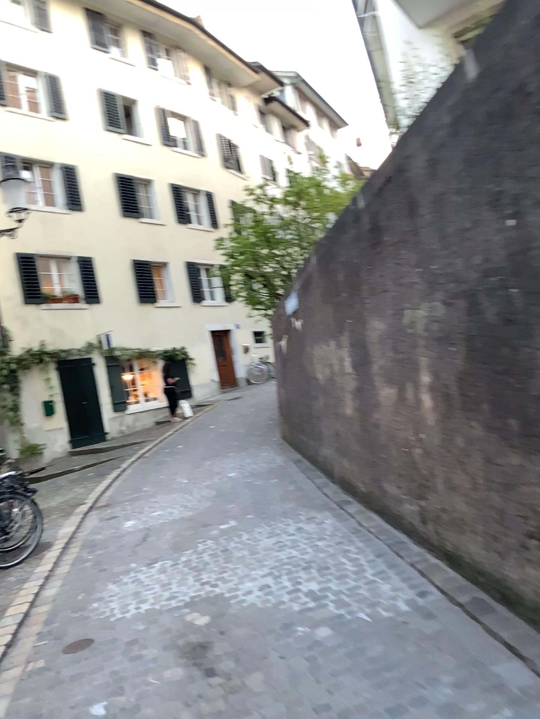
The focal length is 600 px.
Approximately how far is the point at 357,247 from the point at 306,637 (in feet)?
10.0

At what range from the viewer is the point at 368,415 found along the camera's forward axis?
191 inches

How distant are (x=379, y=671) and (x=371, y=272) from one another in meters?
2.84

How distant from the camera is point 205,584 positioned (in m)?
4.08

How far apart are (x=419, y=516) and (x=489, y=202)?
2.13 meters

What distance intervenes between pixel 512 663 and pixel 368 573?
4.27 feet

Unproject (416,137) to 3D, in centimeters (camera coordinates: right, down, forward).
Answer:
(89, -130, 362)

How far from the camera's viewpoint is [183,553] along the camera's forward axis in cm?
489

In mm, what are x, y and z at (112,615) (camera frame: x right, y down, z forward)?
(-1009, 1704, 3867)

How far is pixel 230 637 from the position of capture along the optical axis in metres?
3.23

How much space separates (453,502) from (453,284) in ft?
4.11

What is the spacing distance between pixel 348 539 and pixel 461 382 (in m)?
1.82

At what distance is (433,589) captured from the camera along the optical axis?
331 cm

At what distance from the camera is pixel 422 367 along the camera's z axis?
3758mm

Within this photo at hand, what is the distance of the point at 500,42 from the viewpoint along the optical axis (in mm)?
2596

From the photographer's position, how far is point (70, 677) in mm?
3145

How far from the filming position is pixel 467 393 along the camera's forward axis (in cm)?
319

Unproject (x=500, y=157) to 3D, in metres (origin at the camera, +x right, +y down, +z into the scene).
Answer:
(1.04, -0.87, 2.67)
